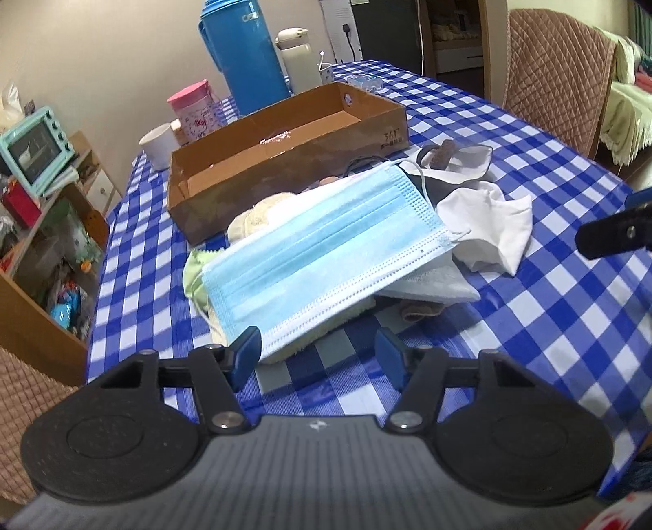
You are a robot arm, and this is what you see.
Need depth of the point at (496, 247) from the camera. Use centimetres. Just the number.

22.7

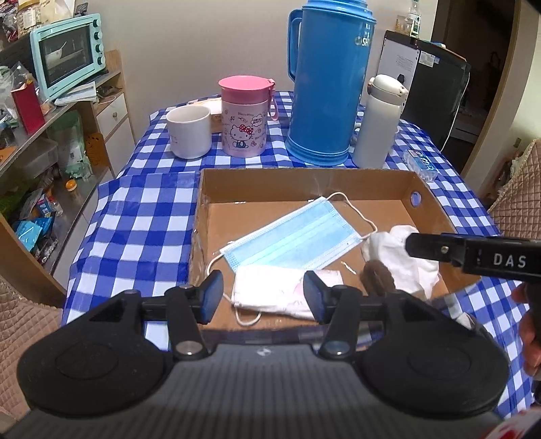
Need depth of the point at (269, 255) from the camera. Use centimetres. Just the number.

30.7

